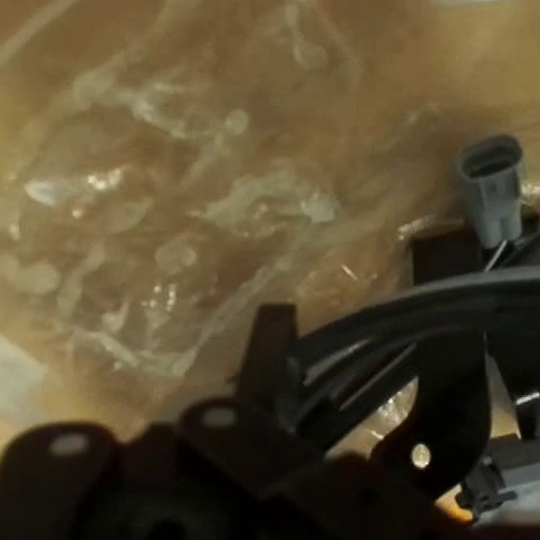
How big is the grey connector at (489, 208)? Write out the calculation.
Real span ≈ 3.1 cm
Edge pixels: (489, 137), (489, 248)
Apparent span = 248 − 137 = 111 px
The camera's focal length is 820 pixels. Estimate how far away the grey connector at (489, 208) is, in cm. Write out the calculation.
Depth = focal length × real span ÷ apparent span = 820 × 3.1 ÷ 111 = 22.9 cm
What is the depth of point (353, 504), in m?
0.088
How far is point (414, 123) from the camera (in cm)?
22.1
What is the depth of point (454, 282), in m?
0.223
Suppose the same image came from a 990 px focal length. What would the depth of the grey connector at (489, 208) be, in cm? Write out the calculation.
Depth = focal length × real span ÷ apparent span = 990 × 3.1 ÷ 111 = 27.6 cm
